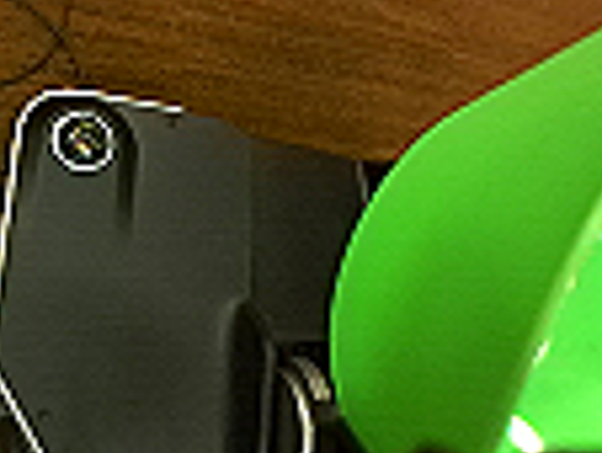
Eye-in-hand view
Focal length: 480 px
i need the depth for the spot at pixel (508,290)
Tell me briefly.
Along the camera's viewing axis, the spot at pixel (508,290) is 9.8 cm out.
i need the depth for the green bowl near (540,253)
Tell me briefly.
Along the camera's viewing axis, the green bowl near (540,253) is 9.3 cm out.
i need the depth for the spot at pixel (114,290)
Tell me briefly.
Along the camera's viewing axis, the spot at pixel (114,290) is 41.9 cm out.
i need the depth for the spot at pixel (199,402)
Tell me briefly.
Along the camera's viewing axis, the spot at pixel (199,402) is 42.9 cm out.
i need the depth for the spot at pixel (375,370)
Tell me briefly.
Along the camera's viewing axis, the spot at pixel (375,370) is 12.3 cm out.
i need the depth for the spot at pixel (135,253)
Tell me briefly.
Along the camera's viewing axis, the spot at pixel (135,253) is 43.5 cm out.
